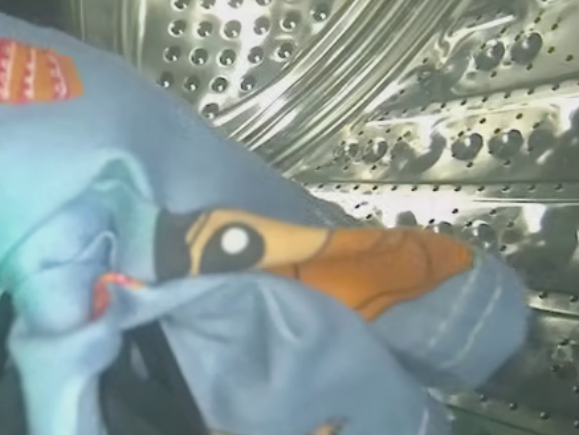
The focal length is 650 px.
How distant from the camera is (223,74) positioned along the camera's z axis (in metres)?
0.362

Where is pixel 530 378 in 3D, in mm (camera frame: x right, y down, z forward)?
(80, 55, 258)

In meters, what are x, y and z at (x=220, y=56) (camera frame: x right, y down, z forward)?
(-0.036, -0.088, 0.354)

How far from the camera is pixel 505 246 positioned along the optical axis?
29.1 cm

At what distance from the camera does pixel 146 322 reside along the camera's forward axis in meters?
0.083

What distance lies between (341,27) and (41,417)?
0.316m

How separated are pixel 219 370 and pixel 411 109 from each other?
27.8 centimetres

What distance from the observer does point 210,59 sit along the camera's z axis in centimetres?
35.2

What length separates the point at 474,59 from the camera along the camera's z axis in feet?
1.084

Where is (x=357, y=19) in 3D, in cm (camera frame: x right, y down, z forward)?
(3.5, -10.3, 35.5)

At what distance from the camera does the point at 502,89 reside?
316 millimetres

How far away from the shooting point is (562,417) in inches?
9.85

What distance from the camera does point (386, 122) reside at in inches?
14.04

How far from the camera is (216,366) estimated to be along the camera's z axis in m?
0.092
